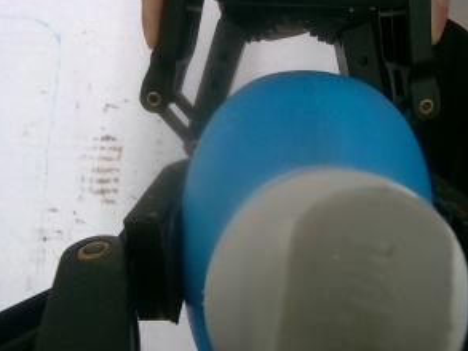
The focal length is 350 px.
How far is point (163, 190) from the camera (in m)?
0.09
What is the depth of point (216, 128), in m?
0.08
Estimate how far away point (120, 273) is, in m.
0.06
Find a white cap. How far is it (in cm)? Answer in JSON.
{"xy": [336, 262], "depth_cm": 5.4}
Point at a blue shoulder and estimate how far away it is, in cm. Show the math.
Pixel: (304, 136)
Edge pixels: (182, 211), (436, 211)
Apparent size = 436 - 182 = 254 px
Actual size ≈ 5.3 cm
Depth = focal length × actual size / apparent size = 350 × 5.3 / 254 = 7.3 cm
